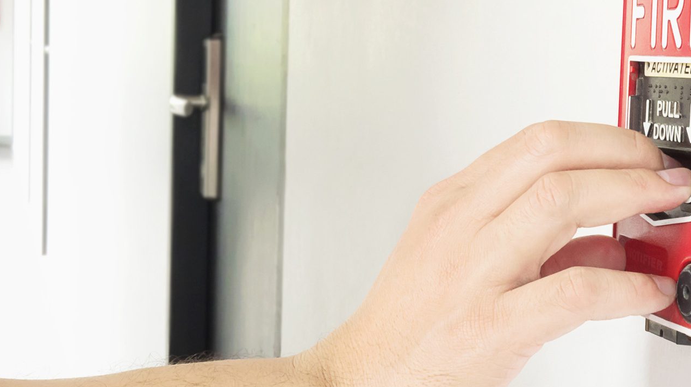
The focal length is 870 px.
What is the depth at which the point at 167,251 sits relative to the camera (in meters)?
2.20

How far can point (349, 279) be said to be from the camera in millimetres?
1167

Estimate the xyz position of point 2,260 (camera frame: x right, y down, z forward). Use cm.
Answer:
(-201, 39, 527)

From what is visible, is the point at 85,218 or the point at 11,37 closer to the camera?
the point at 85,218

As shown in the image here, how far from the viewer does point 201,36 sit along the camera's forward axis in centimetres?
221

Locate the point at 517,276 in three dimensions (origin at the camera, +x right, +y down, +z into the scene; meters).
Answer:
(0.10, 0.05, 0.50)

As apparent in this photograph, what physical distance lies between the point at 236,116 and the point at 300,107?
651 mm

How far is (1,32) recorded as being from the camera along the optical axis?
10.6 meters

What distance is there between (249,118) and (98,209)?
1063mm

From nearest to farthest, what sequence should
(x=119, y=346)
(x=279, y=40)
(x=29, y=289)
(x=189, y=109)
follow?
(x=279, y=40) < (x=189, y=109) < (x=119, y=346) < (x=29, y=289)

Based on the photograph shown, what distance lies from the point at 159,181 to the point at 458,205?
5.96 ft

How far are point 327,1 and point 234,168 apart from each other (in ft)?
2.75

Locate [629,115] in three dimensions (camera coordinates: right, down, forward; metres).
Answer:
(0.17, -0.05, 0.49)

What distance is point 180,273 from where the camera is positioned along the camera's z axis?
232 centimetres

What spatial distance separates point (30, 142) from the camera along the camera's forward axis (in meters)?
5.55

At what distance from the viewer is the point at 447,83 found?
2.95 ft

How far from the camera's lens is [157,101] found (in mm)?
2282

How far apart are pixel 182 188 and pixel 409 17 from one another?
1.40 m

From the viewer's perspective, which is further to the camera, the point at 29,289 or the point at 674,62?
the point at 29,289

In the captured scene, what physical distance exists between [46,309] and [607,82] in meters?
4.03

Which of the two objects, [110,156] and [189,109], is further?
[110,156]

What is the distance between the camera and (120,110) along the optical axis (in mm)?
2524

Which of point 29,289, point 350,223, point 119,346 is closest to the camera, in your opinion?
point 350,223
